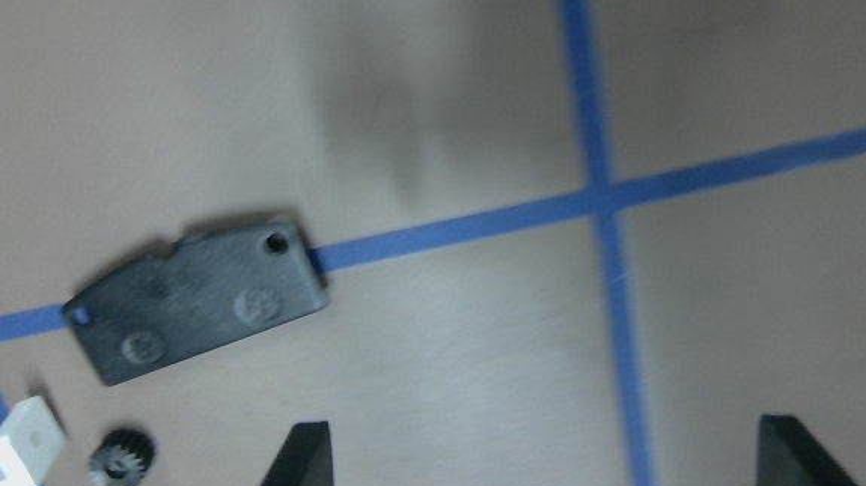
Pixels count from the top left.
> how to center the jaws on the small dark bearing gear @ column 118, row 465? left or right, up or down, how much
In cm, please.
left by 15.7, down by 6.5
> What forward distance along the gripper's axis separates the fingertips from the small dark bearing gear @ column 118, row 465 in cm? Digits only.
10.4
